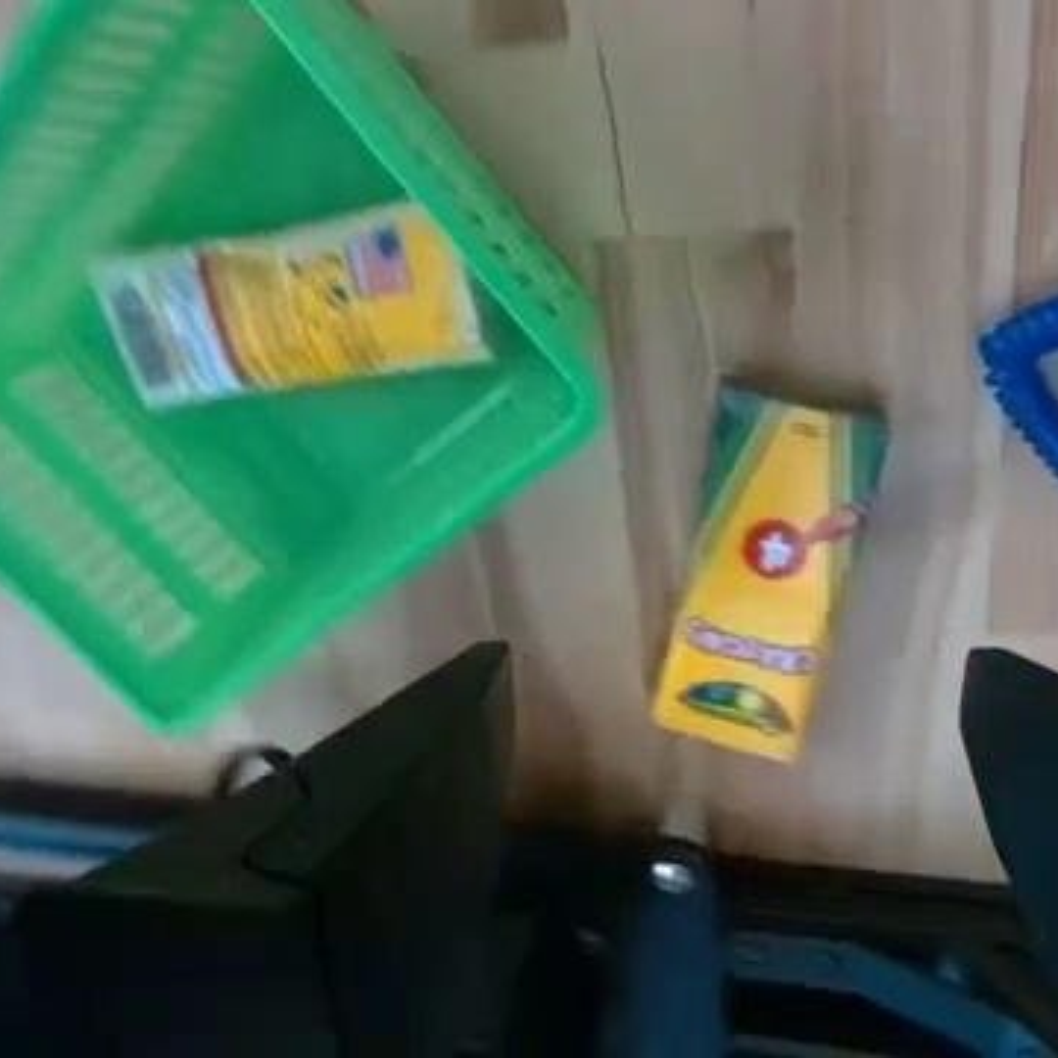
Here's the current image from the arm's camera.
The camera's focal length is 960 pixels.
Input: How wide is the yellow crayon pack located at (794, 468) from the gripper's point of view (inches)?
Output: 1.4 in
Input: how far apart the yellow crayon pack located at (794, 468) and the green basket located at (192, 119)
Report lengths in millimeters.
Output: 152 mm
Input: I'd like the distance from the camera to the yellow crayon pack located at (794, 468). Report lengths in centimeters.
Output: 21.0 cm
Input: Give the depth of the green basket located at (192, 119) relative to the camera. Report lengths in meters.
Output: 0.206 m
